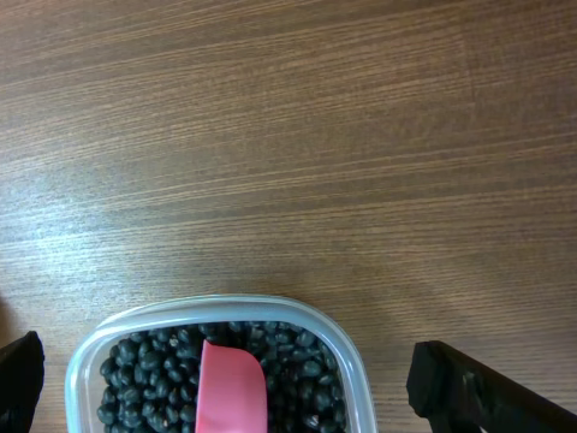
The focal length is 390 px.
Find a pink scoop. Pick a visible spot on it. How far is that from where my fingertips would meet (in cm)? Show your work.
Where the fingertips would meet: at (232, 359), depth ≈ 9.5 cm
Pink scoop: at (232, 383), depth ≈ 19.4 cm
Ahead = object depth - fingertip depth = 19.4 - 9.5 = 9.9 cm
Right of the fingertips ≈ 0.0 cm
Down from the fingertips ≈ 4.9 cm
Total distance = sqrt(ahead^2 + right^2 + down^2) = sqrt(9.9^2 + 0.0^2 + 4.9^2) = 11.0 cm
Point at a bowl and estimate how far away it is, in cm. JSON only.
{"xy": [216, 307], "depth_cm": 19.8}
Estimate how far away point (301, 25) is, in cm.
26.1
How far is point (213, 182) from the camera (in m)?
0.27
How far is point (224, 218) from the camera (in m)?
0.27
